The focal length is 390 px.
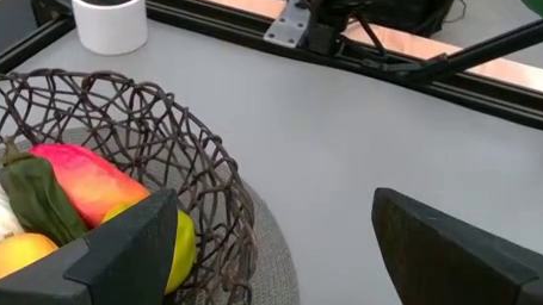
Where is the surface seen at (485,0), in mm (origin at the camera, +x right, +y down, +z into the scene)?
(1562, -1120, 2938)

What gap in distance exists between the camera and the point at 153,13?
60.6 cm

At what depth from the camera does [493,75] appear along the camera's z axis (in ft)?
2.038

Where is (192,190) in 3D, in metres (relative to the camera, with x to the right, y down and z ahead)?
(-0.070, 0.033, 0.340)

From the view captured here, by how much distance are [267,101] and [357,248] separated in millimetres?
221

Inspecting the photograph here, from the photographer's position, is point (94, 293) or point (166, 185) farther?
point (166, 185)

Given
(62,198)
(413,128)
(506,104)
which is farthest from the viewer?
(506,104)

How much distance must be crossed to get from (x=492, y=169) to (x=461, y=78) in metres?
0.164

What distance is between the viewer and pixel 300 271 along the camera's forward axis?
35.6 centimetres

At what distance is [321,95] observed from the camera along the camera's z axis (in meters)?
0.533

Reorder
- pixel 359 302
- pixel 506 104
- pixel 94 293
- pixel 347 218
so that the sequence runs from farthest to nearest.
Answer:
pixel 506 104
pixel 347 218
pixel 359 302
pixel 94 293

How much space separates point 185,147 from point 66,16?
38.9cm

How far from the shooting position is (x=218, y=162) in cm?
29.4

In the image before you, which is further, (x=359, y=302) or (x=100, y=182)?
(x=359, y=302)

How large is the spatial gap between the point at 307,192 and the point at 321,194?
1.5 centimetres

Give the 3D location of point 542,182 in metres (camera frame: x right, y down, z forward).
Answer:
(0.317, 0.035, 0.482)

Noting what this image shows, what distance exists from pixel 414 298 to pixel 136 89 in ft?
0.958

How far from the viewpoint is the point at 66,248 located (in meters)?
0.069

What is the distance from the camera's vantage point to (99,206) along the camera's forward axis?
30.4 cm

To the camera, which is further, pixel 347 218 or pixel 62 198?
pixel 347 218

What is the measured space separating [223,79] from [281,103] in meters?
0.088

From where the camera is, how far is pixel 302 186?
0.423 metres

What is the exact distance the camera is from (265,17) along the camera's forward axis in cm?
63.4
